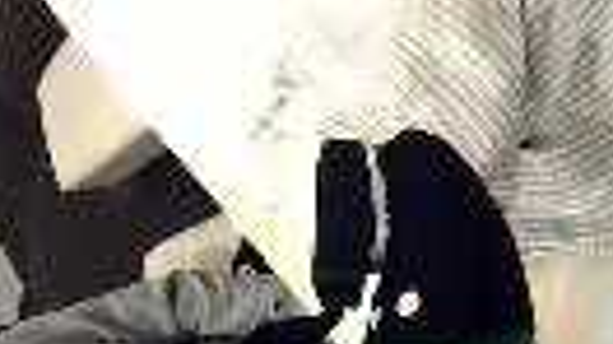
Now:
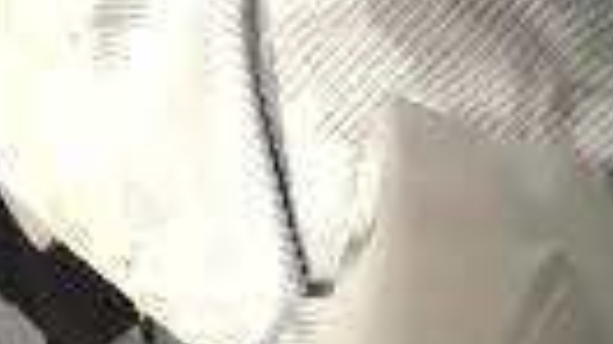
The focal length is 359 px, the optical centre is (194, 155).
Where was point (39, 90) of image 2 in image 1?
out of view
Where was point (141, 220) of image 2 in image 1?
[301, 67]
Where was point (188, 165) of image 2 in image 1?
out of view
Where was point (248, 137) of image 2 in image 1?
out of view
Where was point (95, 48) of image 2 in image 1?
out of view
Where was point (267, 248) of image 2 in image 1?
[485, 76]
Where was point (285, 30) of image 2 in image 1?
out of view
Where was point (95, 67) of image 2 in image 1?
out of view
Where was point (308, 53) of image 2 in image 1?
out of view
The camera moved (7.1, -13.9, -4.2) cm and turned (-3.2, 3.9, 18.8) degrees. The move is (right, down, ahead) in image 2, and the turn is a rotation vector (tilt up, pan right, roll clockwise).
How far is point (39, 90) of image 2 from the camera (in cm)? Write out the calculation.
In image 1: out of view, so can't triangulate
Depth by eye ≈ 34.4 cm
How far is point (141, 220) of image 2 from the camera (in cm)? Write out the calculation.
In image 1: (301, 67)
Lens distortion: small
Without the rotation = (301, 67) rotated by (3.2, -3.9, -18.8) degrees = (240, 21)
Shift in y = 21 - 220 = -199 px
Pixels from centre = 21 - 155 = -134 px
Depth = (focal length × move down - pixels from centre × move ahead) / shift = (359 × (-13.9) - (-134) × (-4.2)) / (-199) = (-4990.1 - 562.8) / (-199) = -5552.9 / (-199) = 27.9 cm
